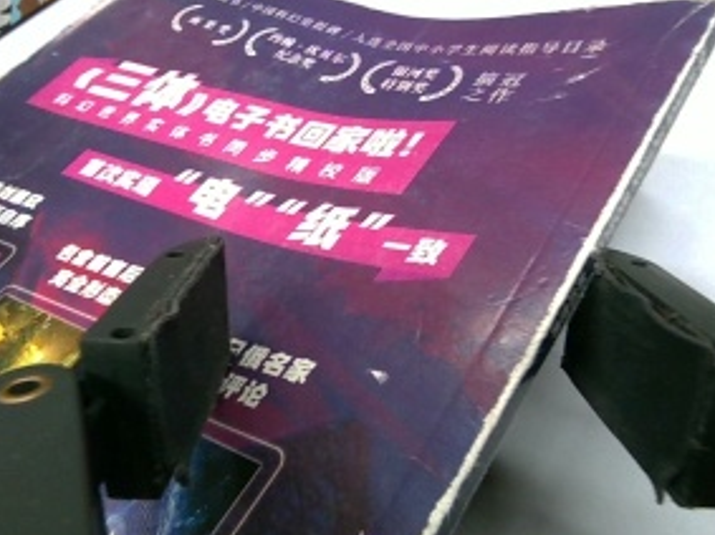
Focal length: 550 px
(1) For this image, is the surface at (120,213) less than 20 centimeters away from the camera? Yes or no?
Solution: Yes.
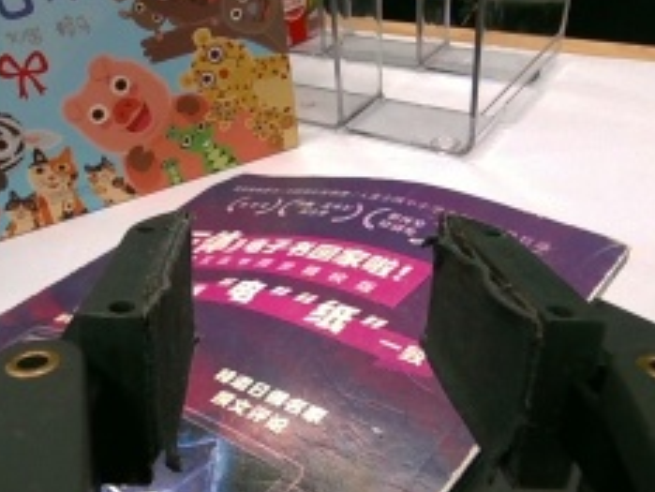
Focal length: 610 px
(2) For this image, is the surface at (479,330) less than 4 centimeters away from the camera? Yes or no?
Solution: No.
